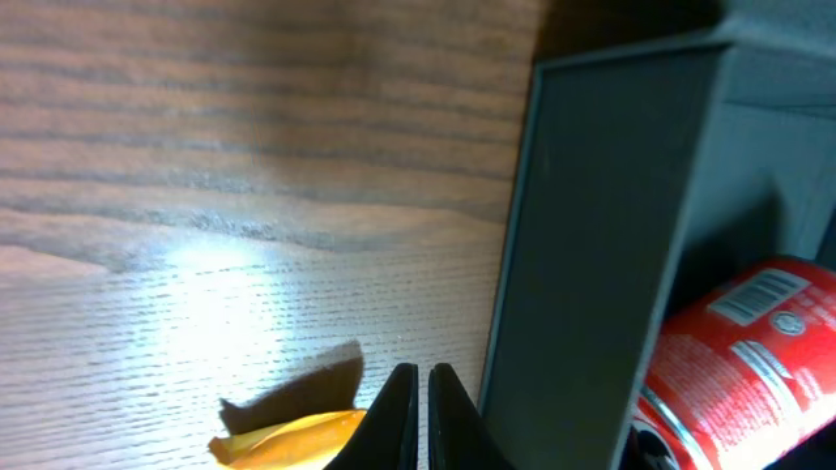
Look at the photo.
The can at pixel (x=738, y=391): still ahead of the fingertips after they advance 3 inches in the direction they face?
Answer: nope
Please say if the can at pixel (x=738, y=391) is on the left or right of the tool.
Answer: right
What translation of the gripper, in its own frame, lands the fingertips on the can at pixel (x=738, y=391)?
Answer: 4.9 inches right, then 2.1 inches down, then 1.9 inches forward
